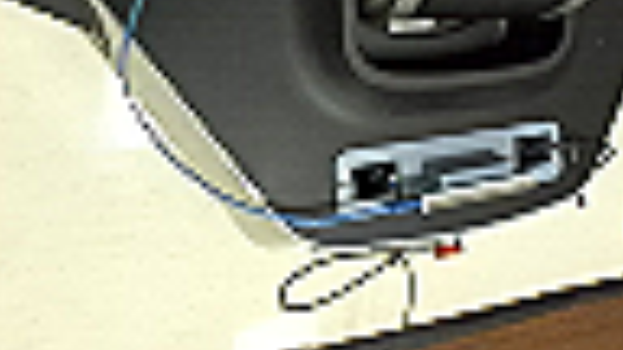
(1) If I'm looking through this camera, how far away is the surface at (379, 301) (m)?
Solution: 0.927
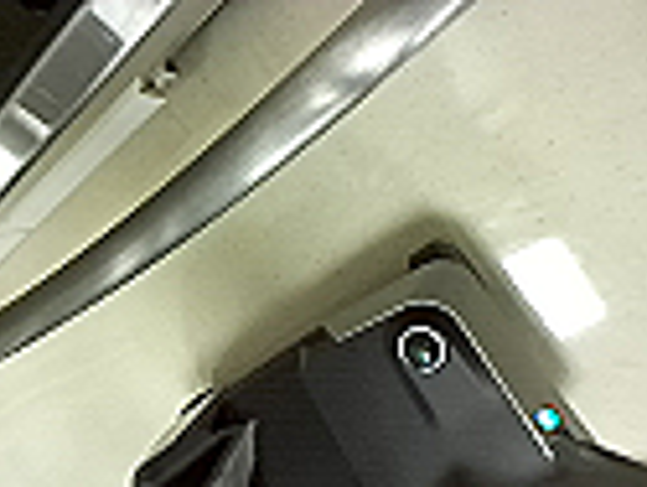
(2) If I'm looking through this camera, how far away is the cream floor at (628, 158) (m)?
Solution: 0.676
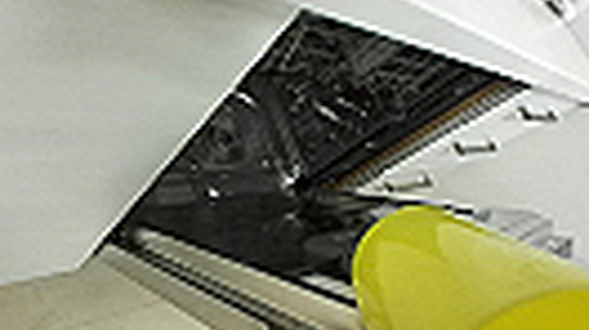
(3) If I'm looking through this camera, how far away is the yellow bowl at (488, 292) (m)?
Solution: 0.112
